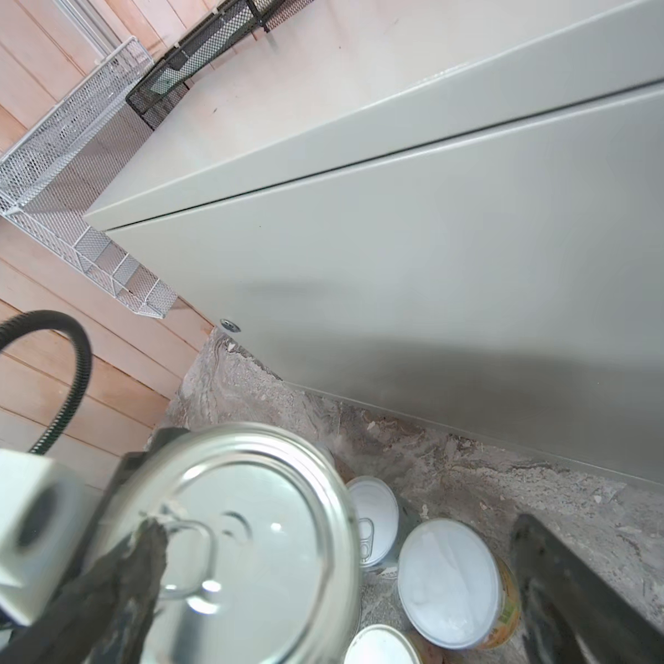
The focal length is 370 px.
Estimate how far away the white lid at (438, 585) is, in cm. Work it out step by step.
Actual size ≈ 7.5 cm
Endpoints: (399, 596), (497, 571)
Size in the image = √((497 − 399)² + (596 − 571)²) = 101 px
Depth = focal length × actual size / size in the image = 370 × 7.5 / 101 = 27.5 cm
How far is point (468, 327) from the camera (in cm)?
22.9
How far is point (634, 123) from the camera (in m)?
0.10
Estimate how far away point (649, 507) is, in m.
0.30
